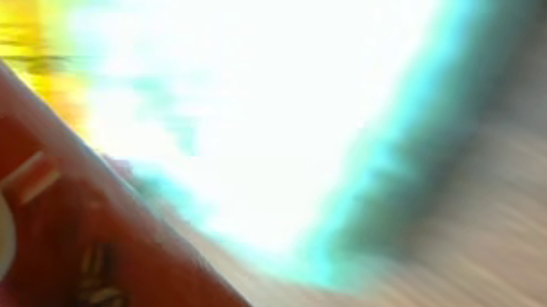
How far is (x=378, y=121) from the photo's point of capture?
12.9 centimetres

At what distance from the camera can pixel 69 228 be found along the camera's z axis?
2.57 inches

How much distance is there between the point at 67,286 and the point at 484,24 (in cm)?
7.8

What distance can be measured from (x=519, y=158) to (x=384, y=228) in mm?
44

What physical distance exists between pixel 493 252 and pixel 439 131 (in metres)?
0.03

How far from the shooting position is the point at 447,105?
11.4 centimetres

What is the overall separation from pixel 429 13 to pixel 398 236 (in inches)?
2.19

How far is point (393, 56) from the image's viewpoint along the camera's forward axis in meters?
0.12

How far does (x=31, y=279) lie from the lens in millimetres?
63

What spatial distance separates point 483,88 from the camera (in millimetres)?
107

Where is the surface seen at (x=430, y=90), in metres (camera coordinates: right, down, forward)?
(0.030, -0.012, 0.115)

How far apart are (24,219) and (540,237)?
9.2 cm

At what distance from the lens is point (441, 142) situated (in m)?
0.12

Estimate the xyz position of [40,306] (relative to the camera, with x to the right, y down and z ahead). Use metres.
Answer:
(-0.026, 0.017, 0.063)

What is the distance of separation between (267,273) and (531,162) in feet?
0.38

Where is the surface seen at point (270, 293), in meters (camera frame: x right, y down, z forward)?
(-0.001, 0.050, 0.206)

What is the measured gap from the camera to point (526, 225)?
11.2 centimetres

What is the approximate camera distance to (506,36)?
0.10 meters
